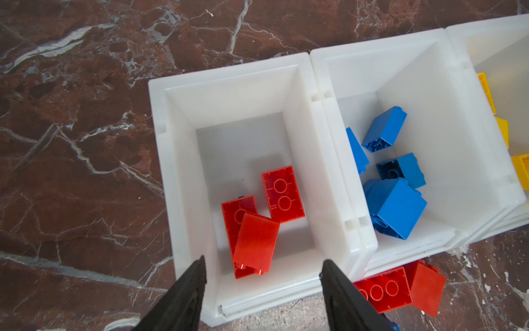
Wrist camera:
Input: In the direction the fingers point, how far is the red lego at (283, 199) ahead of the jaws (metres)? Number only.
Output: 0.085
Input: how much up/down does the arm need to go, in the end effector's frame, to face the blue lego at (381, 137) straight on
Report lengths in metres. Number only. Use signs: + is up.
Output: +0.027
Input: Is the white plastic end bin at (239, 120) to the gripper's left or to its right?
Output: left
Input: How far is it, along the gripper's heading, from the fingertips to the white plastic end bin at (239, 120) (metres)? Number only.
Output: 0.147
Input: How far across, left or right, is the blue lego at (381, 137) from the jaws (metres)? Number only. Use signs: + is left.
Output: -0.120
Input: The red lego at (283, 199): left or right of the hand?
Output: right
Input: How far above or below the gripper's pointing line does the white plastic end bin at (239, 120) sit in the in-hand camera (metres)? Number only. Use signs: + is up.
Output: +0.035
